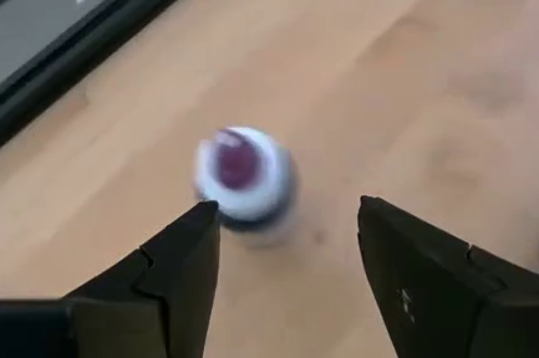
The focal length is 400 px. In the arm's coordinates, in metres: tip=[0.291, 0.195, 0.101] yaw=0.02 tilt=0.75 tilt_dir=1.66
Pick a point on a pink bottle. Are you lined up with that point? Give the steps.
Pink bottle: pixel (244, 174)
Spot straight below the gripper: (281, 256)
Error right in the picture ~ -0.013 m
Error up in the picture ~ 0.017 m
Picture right, in the arm's axes = (cos(yaw), sin(yaw)) = (cos(0.02), sin(0.02)) = (1.000, 0.020)
Picture up, in the arm's axes = (-sin(yaw), cos(yaw)) = (-0.020, 1.000)
Move = error right * picture right + error up * picture up = -0.013 * (1.000, 0.020) + 0.017 * (-0.020, 1.000) = (-0.013, 0.017) m
New position = tip + move = (0.291, 0.195) + (-0.013, 0.017) = (0.278, 0.212) m
Distance to move = sqrt((-0.013)**2 + 0.017**2) = 0.021 m
Lined up (within 0.02 m)? 0.021 >= 0.02, so no
